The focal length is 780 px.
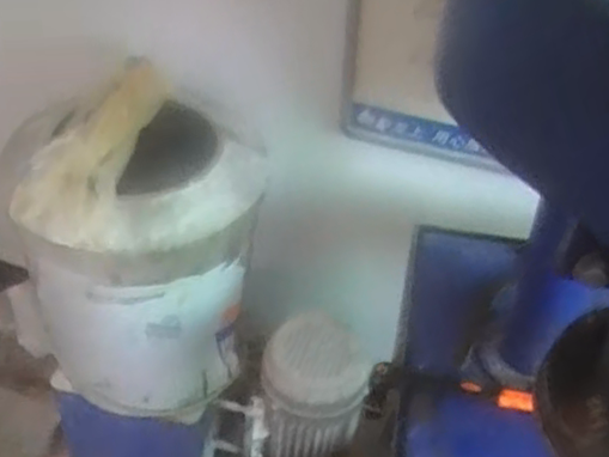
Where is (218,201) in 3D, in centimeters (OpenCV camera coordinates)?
(-11.1, -3.5, 101.4)

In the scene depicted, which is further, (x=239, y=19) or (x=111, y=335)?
(x=239, y=19)

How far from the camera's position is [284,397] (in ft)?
4.352

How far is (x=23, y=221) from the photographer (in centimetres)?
99.9

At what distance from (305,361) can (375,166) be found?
353 mm

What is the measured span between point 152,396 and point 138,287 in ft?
1.047

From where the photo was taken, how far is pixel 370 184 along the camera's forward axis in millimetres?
1368

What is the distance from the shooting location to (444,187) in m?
1.297

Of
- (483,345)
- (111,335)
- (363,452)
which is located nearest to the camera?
(483,345)

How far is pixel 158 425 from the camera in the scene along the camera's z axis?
1489 millimetres

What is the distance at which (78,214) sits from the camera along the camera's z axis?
1002mm

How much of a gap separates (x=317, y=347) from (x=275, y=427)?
15.9cm

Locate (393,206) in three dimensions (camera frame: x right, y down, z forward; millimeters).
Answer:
(157, -39, 1388)

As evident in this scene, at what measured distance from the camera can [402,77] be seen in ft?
3.785

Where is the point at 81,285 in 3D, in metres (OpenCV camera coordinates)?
(-0.291, 0.074, 1.027)

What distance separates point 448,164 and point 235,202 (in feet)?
1.327

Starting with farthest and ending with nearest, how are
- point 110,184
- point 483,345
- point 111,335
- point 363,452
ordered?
point 363,452, point 111,335, point 110,184, point 483,345

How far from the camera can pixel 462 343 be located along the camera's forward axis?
0.933m

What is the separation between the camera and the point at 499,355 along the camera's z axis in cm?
88.6

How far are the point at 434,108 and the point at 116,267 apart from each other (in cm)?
51.3

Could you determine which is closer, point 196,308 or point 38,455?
point 196,308

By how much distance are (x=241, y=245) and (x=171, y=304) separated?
0.124 meters
